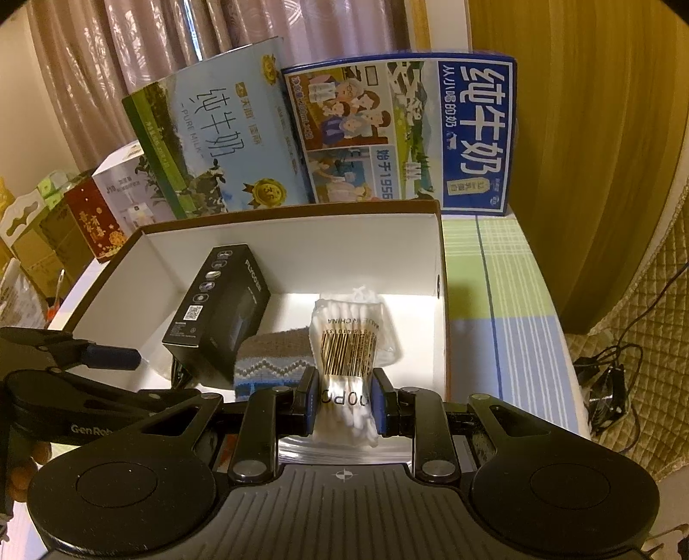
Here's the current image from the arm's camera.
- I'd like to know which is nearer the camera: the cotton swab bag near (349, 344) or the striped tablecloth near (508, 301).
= cotton swab bag
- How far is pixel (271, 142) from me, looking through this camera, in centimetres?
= 35.5
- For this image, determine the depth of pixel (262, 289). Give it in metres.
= 0.350
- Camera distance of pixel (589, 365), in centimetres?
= 46.6
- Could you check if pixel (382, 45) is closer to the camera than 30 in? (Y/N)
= N
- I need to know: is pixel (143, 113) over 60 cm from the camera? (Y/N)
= N
